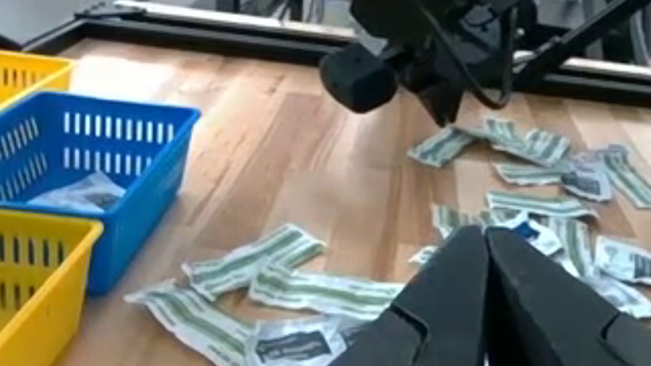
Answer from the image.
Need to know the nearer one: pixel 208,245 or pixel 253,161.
Pixel 208,245.
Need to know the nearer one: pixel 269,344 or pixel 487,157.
Pixel 269,344.
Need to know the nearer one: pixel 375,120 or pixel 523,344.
Pixel 523,344.
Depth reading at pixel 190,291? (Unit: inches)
Roughly 14.8 inches.
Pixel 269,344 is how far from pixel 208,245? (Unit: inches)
Roughly 4.1 inches.
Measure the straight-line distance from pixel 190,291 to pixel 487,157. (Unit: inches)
Roughly 11.6 inches.
